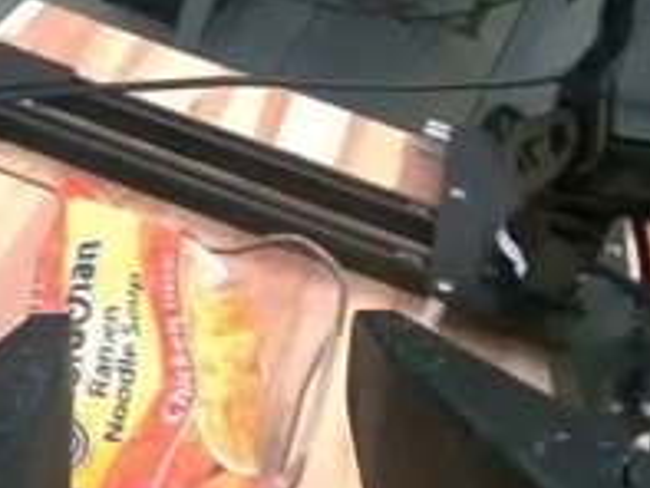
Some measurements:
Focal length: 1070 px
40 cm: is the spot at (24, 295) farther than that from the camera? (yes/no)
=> Yes.
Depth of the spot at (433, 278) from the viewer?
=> Depth: 66.8 cm.
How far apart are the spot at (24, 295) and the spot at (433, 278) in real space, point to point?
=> My estimate is 24.7 cm.
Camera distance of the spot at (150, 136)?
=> 71.4 cm, roughly.
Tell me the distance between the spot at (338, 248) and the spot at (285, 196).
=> Close to 5.2 cm.
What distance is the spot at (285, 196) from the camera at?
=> Approximately 70.5 cm.
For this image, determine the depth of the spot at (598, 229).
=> The camera is 64.4 cm from the spot at (598, 229).
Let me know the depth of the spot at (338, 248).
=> The depth is 68.5 cm.
